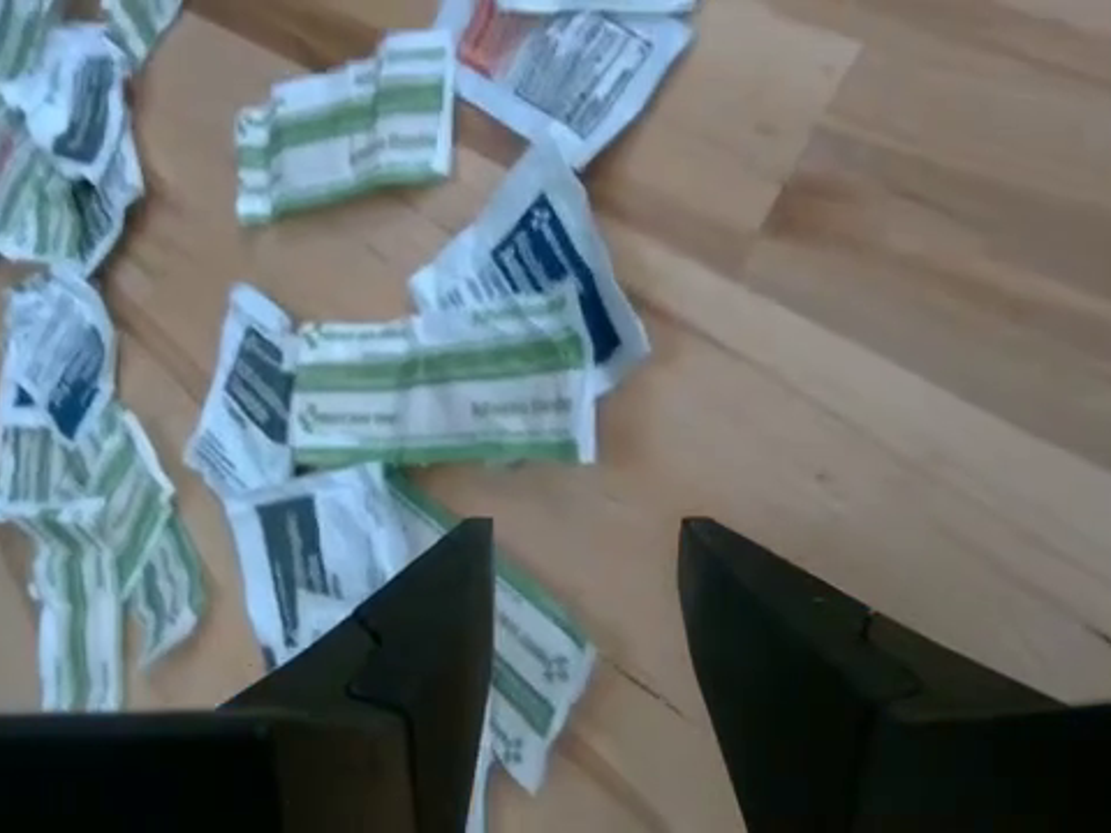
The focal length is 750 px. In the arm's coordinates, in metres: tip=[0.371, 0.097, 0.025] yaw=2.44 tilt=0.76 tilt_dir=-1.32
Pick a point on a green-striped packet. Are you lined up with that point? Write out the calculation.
Green-striped packet: at (350, 135)
Where the gripper would land, going straight down: (694, 527)
Offset right in the picture ≈ -0.085 m
Offset up in the picture ≈ 0.091 m
Picture right, in the arm's axes = (cos(yaw), sin(yaw)) = (cos(2.44), sin(2.44)) = (-0.764, 0.645)
Picture up, in the arm's axes = (-sin(yaw), cos(yaw)) = (-0.645, -0.764)
Move = offset right · picture right + offset up · picture up = -0.085 · (-0.764, 0.645) + 0.091 · (-0.645, -0.764) = (0.006, -0.124) m
Goal = tip + move = (0.371, 0.097) + (0.006, -0.124) = (0.377, -0.027) m
Length of the move = √(0.006² + (-0.124)²) = 0.124 m
Lined up (within 0.02 m)? 0.124 ≥ 0.02, so no
